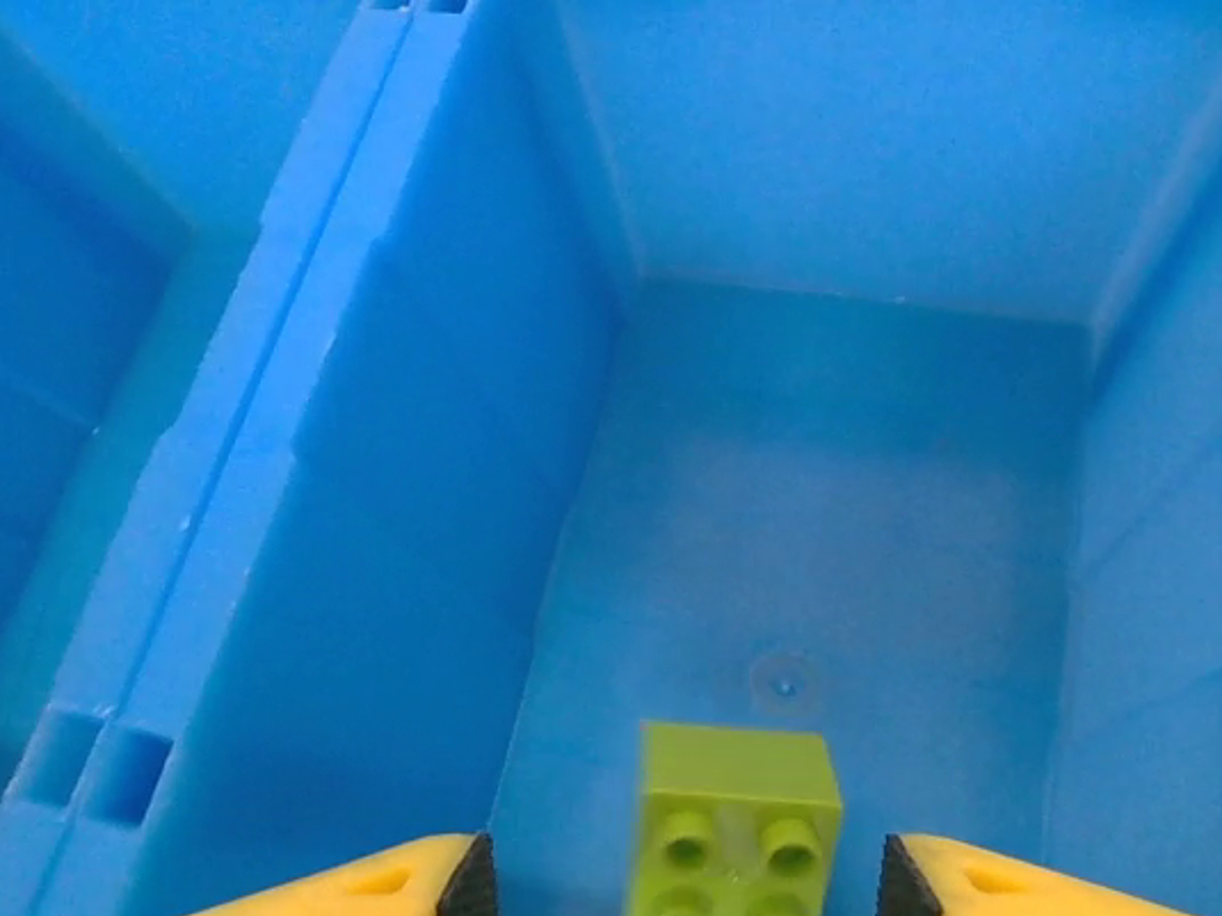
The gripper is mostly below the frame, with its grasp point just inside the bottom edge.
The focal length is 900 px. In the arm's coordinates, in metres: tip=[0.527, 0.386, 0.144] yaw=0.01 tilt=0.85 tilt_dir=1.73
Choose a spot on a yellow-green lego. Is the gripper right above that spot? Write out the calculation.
Yellow-green lego: at (734, 834)
Spot straight below the gripper: (729, 882)
Gap right in the picture ≈ 0.002 m
Gap up in the picture ≈ 0.007 m
Picture right, in the arm's axes = (cos(yaw), sin(yaw)) = (cos(0.01), sin(0.01)) = (1.000, 0.010)
Picture up, in the arm's axes = (-sin(yaw), cos(yaw)) = (-0.010, 1.000)
Move = gap right · picture right + gap up · picture up = 0.002 · (1.000, 0.010) + 0.007 · (-0.010, 1.000) = (0.002, 0.007) m
Goal = tip + move = (0.527, 0.386) + (0.002, 0.007) = (0.529, 0.393) m
Distance to move = √(0.002² + 0.007²) = 0.007 m
Lined up (within 0.02 m)? 0.007 < 0.02, so yes
